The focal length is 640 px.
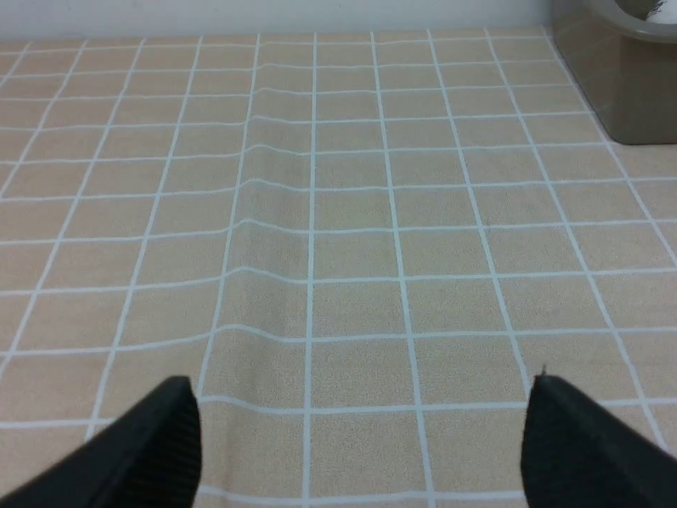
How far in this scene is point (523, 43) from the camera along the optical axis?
518 millimetres

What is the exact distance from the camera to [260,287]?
0.322 metres

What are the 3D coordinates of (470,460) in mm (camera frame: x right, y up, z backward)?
(52, -82, -250)

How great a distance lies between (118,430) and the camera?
9.3 centimetres

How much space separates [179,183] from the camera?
390mm

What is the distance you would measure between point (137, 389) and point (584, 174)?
0.282 metres

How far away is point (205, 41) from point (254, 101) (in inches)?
4.39

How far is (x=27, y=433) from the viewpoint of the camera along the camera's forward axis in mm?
265

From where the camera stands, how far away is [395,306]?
31.2cm

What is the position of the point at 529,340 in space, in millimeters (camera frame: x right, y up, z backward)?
(89, -40, -294)

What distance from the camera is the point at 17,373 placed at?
28.8 centimetres

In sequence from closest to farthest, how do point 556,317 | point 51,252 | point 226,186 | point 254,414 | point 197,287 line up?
point 254,414 → point 556,317 → point 197,287 → point 51,252 → point 226,186

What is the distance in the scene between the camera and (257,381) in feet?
0.920

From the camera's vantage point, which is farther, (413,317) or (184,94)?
(184,94)

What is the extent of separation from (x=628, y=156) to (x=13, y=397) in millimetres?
366

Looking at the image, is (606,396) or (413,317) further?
(413,317)

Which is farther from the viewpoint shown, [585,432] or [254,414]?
[254,414]

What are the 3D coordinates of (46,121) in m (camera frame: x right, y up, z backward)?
(-0.201, 0.091, -0.444)

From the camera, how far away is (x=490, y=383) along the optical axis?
0.908 ft

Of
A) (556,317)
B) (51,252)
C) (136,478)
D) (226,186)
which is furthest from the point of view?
(226,186)

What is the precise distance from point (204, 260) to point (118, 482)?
263 mm

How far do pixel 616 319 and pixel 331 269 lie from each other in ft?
0.465

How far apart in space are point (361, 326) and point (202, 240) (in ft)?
0.350
